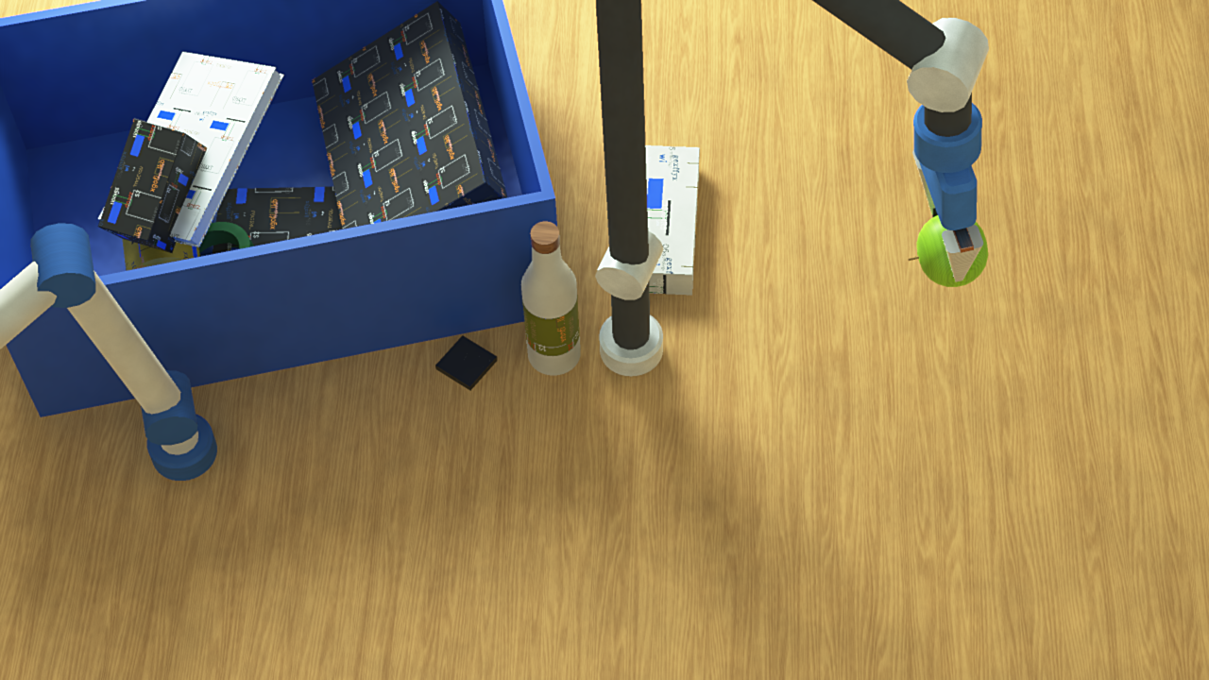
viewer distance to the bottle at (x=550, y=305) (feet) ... 7.4
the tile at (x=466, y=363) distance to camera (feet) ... 7.8
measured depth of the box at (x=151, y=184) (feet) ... 7.4
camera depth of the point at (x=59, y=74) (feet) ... 8.1
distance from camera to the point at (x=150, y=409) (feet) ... 7.2
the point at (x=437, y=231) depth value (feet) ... 7.4
